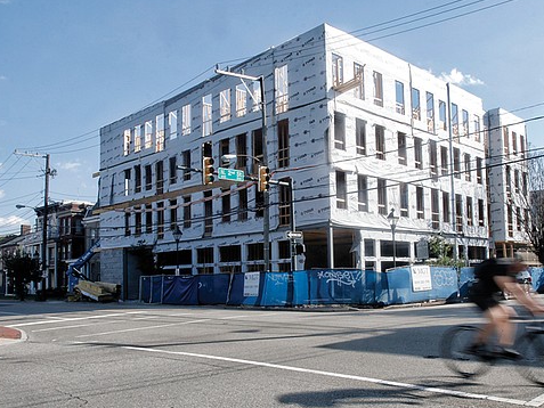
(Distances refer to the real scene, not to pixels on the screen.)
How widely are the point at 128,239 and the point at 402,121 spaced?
80.3ft

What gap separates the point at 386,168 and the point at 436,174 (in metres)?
6.58

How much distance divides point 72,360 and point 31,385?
2573mm

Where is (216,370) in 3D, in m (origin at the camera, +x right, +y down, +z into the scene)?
(-0.88, 2.62, 8.96)

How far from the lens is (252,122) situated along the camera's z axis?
3569cm

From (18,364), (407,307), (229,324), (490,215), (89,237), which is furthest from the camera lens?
(89,237)

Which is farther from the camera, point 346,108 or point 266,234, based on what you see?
point 346,108

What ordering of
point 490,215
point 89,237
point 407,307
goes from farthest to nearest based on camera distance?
point 89,237 > point 490,215 > point 407,307

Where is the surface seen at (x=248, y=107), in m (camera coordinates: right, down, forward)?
(-1.53, -6.17, 36.54)

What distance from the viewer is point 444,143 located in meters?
42.2

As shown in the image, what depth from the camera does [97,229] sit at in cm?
5791

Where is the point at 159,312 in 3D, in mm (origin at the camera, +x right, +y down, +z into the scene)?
(-4933, 4762, 25019)

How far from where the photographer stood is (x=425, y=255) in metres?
29.5

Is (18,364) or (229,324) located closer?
(18,364)

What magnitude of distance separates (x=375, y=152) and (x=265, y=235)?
1137cm

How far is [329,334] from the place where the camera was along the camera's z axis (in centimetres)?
1331

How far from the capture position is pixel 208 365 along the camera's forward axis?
9.56 meters

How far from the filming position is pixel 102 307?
33.2 m

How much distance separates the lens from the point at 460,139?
44.1 metres

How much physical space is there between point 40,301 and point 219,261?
17980mm

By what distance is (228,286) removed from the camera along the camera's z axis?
29.4m

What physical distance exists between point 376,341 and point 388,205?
24641 mm

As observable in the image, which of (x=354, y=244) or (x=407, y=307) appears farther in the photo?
(x=354, y=244)
